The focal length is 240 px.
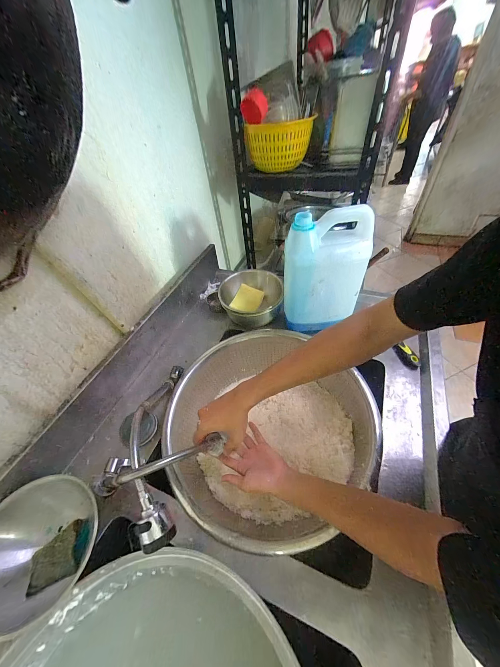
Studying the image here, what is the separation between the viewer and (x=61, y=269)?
0.45 meters

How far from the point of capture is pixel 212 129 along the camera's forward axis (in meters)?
0.84

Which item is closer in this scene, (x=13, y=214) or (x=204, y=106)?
(x=13, y=214)

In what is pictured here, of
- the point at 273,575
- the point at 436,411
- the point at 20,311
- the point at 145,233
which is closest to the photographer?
the point at 273,575

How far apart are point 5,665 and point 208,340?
0.66 meters

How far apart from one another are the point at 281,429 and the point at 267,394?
0.755 feet

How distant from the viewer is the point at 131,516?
1.485 feet

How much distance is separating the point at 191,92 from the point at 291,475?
38.06 inches

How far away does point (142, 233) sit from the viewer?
63.6cm

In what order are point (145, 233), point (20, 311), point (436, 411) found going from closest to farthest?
point (20, 311)
point (436, 411)
point (145, 233)

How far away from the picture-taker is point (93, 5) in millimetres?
455

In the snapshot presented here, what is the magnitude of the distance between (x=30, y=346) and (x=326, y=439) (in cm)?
64.3

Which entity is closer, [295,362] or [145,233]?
[295,362]

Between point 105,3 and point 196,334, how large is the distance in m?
0.66

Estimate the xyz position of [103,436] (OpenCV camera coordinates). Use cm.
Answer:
(-33.7, 24.0, 55.5)

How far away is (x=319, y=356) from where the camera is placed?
37.5 centimetres

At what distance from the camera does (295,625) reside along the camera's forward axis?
0.33m

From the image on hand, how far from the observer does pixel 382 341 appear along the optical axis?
342 millimetres

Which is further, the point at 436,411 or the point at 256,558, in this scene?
the point at 436,411

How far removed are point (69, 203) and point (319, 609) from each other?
0.78 m

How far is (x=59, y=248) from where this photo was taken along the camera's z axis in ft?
1.49

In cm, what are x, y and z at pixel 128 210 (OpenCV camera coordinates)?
(-28.1, -28.1, 58.0)

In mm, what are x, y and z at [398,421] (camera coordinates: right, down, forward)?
(317, 191, 508)
